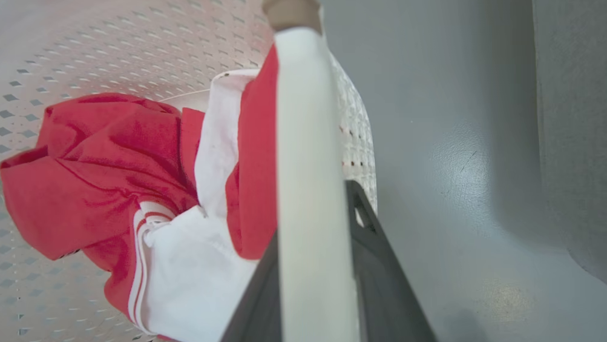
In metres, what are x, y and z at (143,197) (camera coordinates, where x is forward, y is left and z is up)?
(0.183, 0.097, -0.016)

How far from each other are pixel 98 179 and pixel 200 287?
0.291ft

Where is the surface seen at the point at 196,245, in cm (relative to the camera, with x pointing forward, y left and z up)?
(16.4, 5.8, -4.1)

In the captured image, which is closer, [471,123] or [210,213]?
[210,213]

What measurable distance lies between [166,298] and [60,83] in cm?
15.2

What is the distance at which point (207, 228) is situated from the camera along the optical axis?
0.539ft

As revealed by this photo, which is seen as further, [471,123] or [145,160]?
[471,123]

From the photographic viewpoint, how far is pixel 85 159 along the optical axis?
0.602 ft

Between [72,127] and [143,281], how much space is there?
0.11m

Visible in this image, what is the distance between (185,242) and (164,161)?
0.06 metres

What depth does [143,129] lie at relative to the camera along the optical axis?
0.643 feet

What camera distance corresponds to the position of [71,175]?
17.8cm

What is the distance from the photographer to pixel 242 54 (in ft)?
0.62

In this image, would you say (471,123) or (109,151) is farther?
(471,123)

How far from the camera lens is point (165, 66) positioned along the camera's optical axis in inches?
7.86

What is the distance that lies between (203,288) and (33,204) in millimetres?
116

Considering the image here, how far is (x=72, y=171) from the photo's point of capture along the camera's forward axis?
0.18 metres

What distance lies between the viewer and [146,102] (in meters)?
0.21

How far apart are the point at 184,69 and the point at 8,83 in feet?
0.33

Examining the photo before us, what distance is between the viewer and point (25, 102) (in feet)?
0.62

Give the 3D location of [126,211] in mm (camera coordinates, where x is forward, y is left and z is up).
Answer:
(184, 108, -25)
